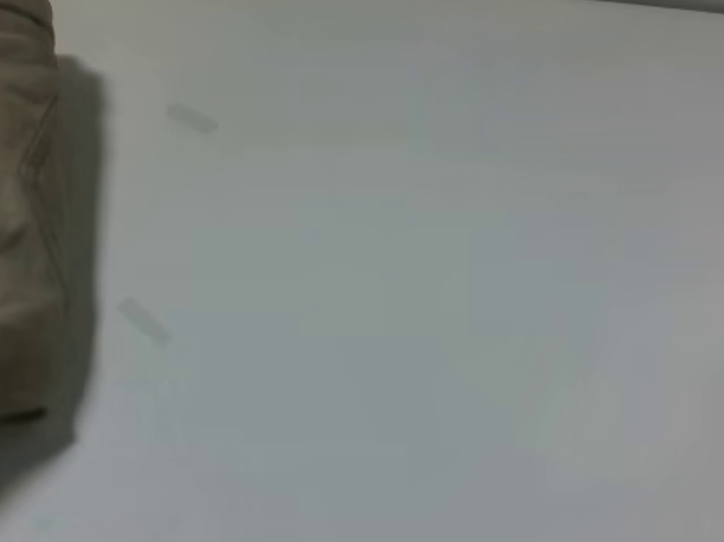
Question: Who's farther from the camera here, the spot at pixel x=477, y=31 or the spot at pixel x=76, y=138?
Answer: spot at pixel x=477, y=31

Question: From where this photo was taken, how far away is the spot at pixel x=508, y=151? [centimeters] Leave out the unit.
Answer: 56

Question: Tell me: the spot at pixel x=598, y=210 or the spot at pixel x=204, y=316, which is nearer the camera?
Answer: spot at pixel x=204, y=316

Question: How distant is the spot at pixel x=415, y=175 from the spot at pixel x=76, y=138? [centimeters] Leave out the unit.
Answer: 18

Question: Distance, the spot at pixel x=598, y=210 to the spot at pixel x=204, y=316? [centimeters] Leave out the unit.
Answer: 22

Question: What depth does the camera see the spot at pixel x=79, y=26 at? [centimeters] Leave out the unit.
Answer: 61

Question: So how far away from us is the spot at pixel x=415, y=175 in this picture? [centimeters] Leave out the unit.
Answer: 54

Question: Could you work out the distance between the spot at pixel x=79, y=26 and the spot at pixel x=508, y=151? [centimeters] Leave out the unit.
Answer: 27

